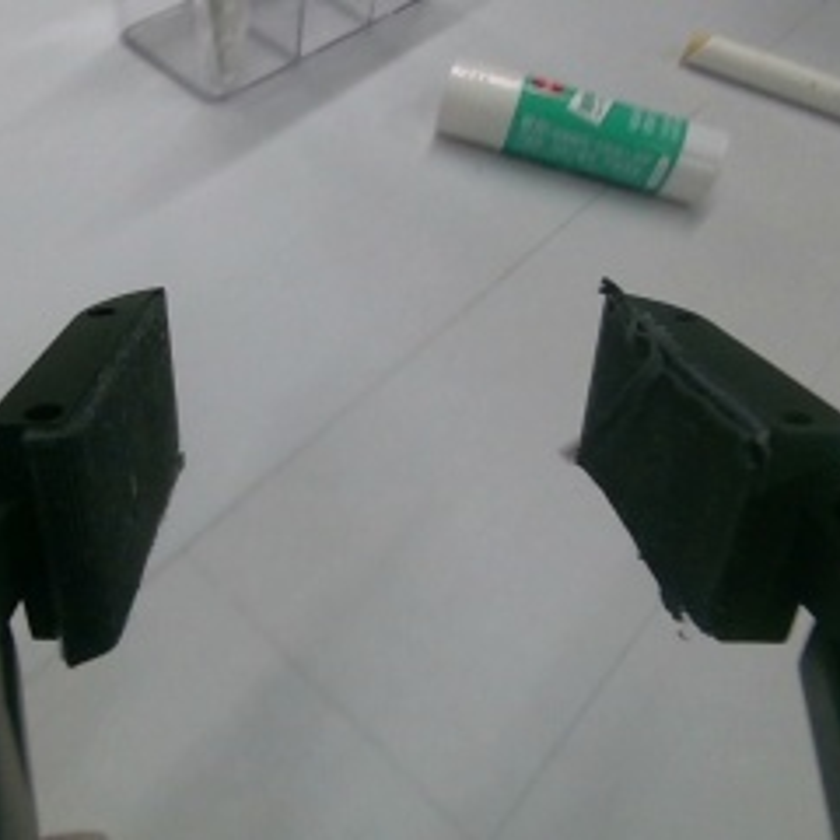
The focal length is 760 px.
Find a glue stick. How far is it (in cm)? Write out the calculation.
Position in the image: (551, 124)
Edges: (446, 94), (719, 170)
Size in the image = sqrt((719 - 446)^2 + (170 - 94)^2) = 283 px
Physical size ≈ 9.4 cm
Distance = focal length * physical size / size in the image = 760 * 9.4 / 283 = 25.2 cm
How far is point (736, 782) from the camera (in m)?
0.168
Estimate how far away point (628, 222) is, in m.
0.261
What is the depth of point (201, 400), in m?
0.208
